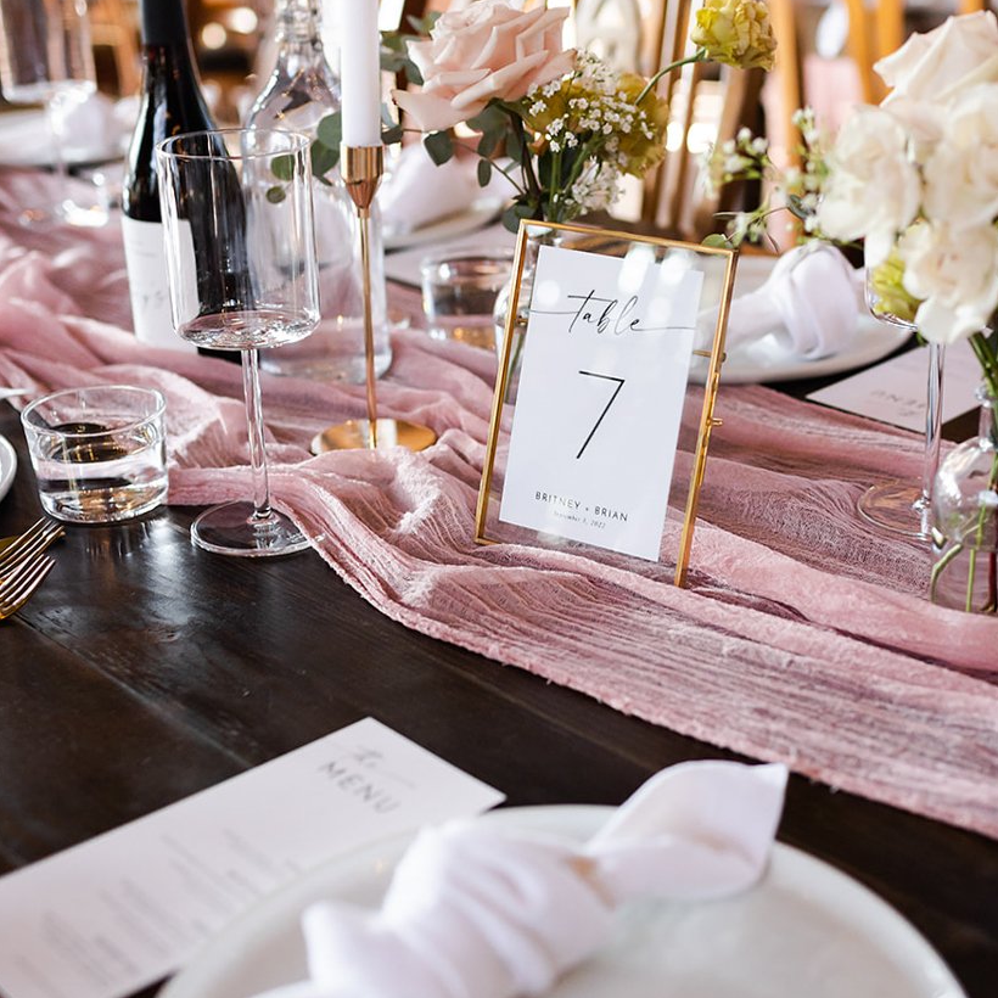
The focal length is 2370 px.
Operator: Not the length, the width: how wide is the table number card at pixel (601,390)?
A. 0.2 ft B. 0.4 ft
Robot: B
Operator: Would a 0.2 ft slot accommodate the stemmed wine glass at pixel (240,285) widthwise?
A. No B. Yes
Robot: A
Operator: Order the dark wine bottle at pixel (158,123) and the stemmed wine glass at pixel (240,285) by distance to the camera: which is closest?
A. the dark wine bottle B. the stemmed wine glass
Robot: B
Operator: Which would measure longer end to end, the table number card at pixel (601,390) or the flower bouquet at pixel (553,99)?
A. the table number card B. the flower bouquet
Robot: B
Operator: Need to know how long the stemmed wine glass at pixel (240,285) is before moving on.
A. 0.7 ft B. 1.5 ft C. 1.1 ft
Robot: A
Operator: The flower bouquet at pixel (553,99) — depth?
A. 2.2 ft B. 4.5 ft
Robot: B
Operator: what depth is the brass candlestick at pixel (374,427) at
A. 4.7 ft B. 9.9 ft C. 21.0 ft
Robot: A
